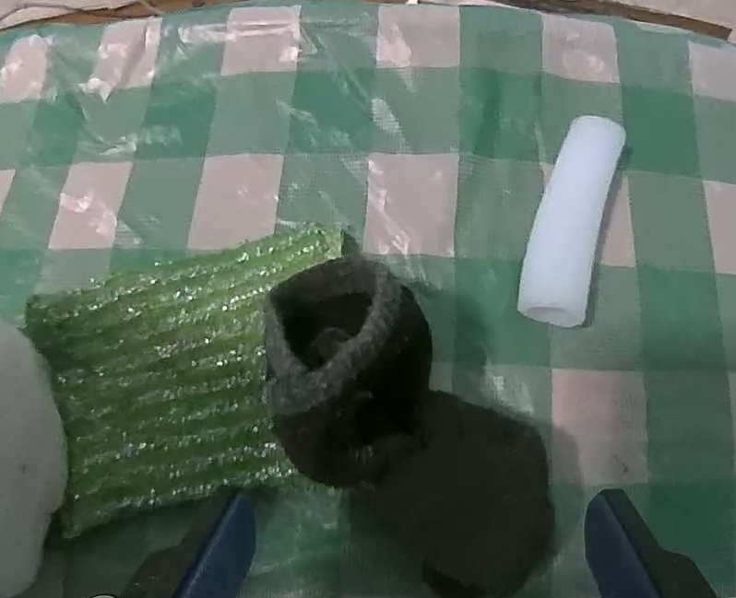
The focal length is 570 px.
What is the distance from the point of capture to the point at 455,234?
175 mm

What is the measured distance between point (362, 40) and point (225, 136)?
6.0 centimetres

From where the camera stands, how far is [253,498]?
0.499ft

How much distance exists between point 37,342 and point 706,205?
227 millimetres

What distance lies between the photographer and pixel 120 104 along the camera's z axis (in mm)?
201

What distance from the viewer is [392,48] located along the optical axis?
19.0 cm

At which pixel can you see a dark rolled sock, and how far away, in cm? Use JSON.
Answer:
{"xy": [407, 430], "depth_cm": 12.6}

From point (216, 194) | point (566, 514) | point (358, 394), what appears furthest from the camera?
point (216, 194)

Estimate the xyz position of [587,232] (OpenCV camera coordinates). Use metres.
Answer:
(0.065, -0.021, 0.162)

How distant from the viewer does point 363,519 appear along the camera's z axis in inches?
5.86

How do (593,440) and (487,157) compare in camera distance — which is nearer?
(593,440)

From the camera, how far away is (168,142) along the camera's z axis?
0.195 metres

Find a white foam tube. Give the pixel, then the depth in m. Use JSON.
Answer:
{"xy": [573, 237], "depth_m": 0.161}

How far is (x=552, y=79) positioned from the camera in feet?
0.596

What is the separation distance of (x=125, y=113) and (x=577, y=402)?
0.628ft

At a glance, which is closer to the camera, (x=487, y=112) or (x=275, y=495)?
(x=275, y=495)

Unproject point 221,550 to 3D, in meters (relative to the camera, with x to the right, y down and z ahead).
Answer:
(-0.027, 0.044, 0.093)

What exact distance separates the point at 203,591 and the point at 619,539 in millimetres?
73

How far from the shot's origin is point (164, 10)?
78.2 cm
